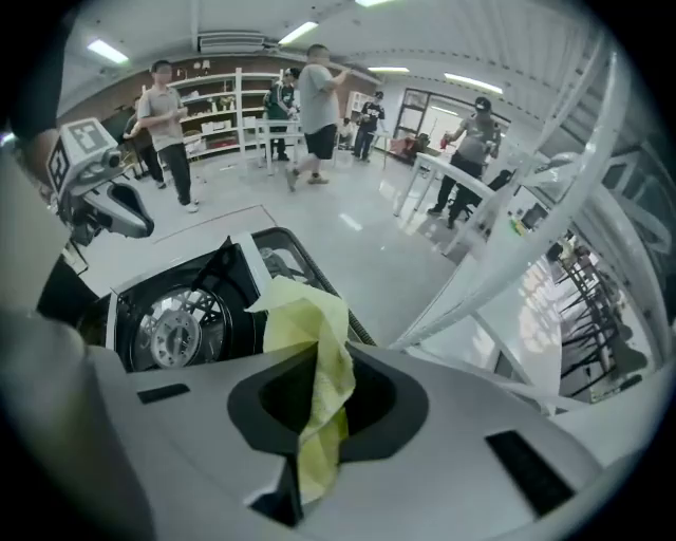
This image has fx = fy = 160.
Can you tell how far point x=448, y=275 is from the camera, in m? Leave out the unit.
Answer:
1.281
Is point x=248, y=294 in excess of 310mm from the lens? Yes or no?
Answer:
no
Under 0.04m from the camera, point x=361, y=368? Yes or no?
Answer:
no
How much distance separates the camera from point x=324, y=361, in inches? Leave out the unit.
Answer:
3.8
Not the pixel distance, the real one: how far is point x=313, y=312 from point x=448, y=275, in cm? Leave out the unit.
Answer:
158.6
